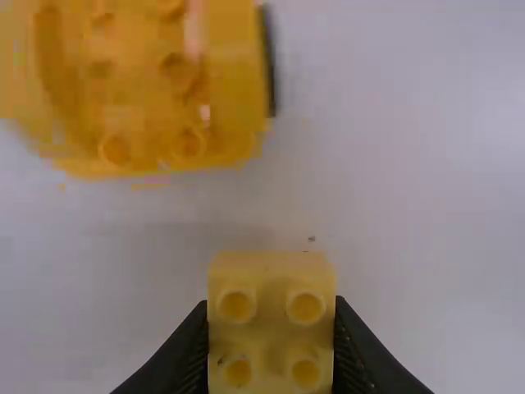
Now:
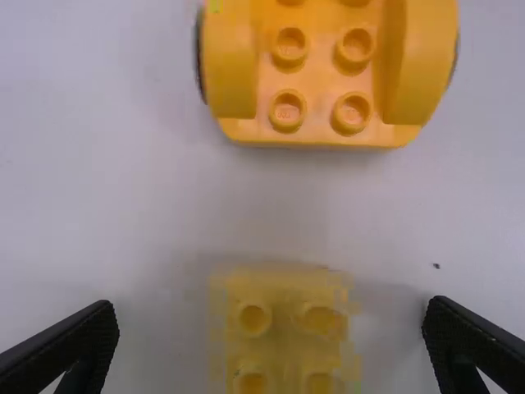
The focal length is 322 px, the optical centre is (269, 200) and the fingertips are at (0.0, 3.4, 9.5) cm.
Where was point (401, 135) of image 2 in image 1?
[240, 150]
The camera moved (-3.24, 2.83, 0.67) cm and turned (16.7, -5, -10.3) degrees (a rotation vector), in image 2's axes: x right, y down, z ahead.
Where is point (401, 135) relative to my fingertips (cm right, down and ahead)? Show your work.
Match in image 1: (240, 150)
Lens distortion: small
Without the rotation = (240, 150) rotated by (-16.7, 5, 10.3) degrees = (269, 242)
Disparity in x = 269 − 401 = -132 px
Pixels from centre = 269 − 269 = 0 px
Depth = (focal length × move right − pixels from centre × move ahead) / disparity = (322 × (-3.24) − 0 × 0.67) / (-132) = (-1043.28 − 0) / (-132) = -1043.28 / (-132) = 7.9 cm
Right of the camera = (x − centre x) × depth / focal length = (401 − 269) × 7.9 / 322 = 3.2 cm
Down from the camera = (y − centre y) × depth / focal length = (135 − 200) × 7.9 / 322 = -1.6 cm
From the fingertips = (right, down, depth) − fingertips = (3.2, -1.6, 7.9) − (0.0, 3.4, 9.5) = (3.2, -5.0, -1.6) cm
Between the fingers? no
